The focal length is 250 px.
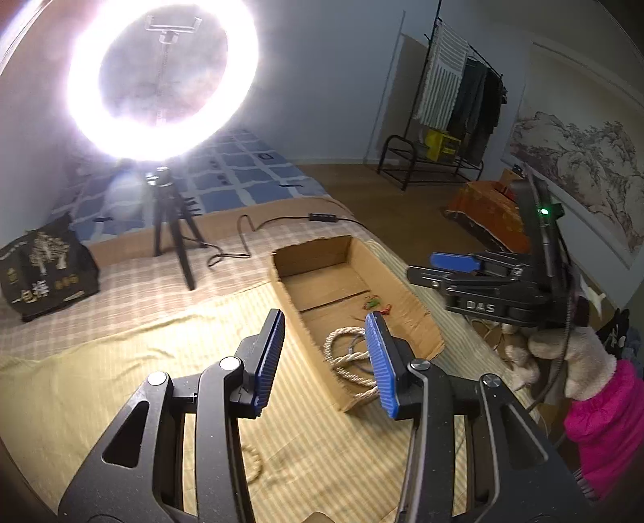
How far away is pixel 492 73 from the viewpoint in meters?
1.487

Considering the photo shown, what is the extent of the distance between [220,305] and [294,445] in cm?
23.0

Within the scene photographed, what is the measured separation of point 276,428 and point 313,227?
0.432m

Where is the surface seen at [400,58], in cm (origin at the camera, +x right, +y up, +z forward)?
(66.0, 167.9, 155.5)

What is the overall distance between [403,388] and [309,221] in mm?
537

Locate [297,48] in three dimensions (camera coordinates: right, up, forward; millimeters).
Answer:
(-171, 1358, 1218)

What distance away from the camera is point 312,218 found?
0.597 meters

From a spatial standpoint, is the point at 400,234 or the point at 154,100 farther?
the point at 400,234

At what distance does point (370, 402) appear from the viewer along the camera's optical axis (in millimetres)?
280

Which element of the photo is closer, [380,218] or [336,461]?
[336,461]

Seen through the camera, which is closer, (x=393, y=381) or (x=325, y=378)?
(x=393, y=381)

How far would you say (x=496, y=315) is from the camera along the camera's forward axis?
0.142 metres

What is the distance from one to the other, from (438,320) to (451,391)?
1.275 ft

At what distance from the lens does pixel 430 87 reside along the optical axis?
4.731 ft

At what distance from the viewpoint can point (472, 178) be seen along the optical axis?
270.2cm

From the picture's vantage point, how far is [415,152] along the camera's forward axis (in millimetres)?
1620

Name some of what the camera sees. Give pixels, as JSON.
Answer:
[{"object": "small bead bracelet", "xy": [254, 463]}]

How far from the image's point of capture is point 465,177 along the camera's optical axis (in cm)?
269.8
